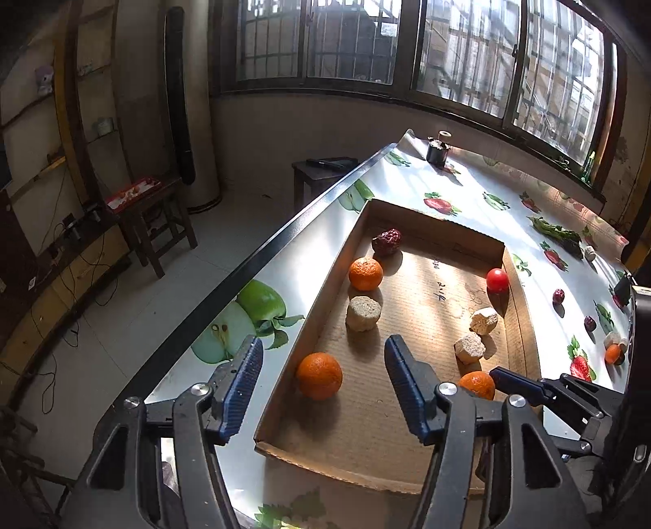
Relative to the orange @ (319, 375), how far back does the point at (423, 199) sit? 26.2 centimeters
I need to know which of the shallow cardboard tray @ (440, 228) and the dark jar @ (438, 150) is farther from the camera. the dark jar
distance camera the point at (429, 315) 22.7 centimeters
Has the point at (112, 250) got more than 200 centimeters of space between it and the camera? Answer yes or no. no
